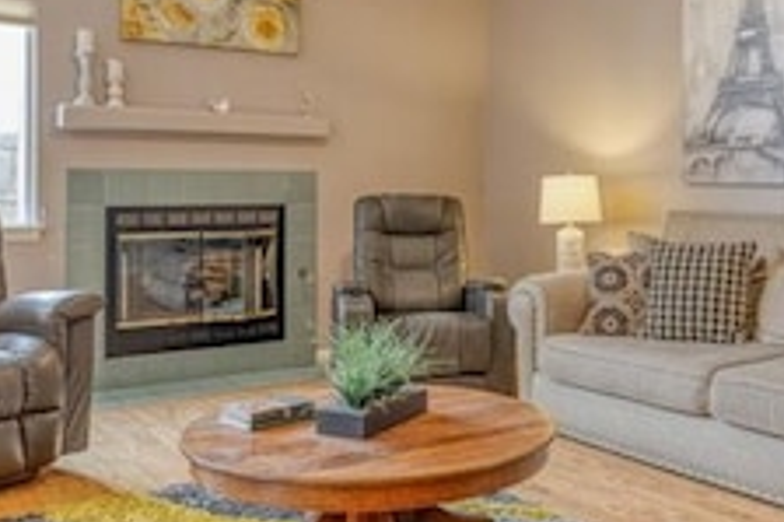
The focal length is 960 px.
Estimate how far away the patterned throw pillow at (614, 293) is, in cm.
419.5
